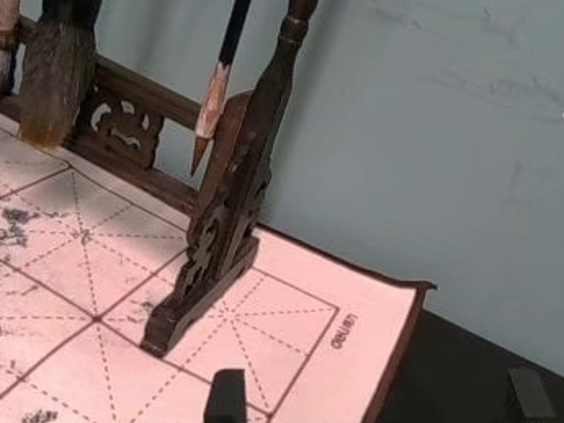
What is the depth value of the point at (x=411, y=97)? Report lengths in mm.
Depth: 390 mm.
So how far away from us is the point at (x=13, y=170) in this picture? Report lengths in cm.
I'd estimate 41.5 cm.
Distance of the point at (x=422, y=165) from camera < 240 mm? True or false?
False
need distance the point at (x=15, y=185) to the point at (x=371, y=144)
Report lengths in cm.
I'd say 21.9 cm.
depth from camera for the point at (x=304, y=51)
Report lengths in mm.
That's 407 mm.
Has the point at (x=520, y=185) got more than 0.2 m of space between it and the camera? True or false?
True
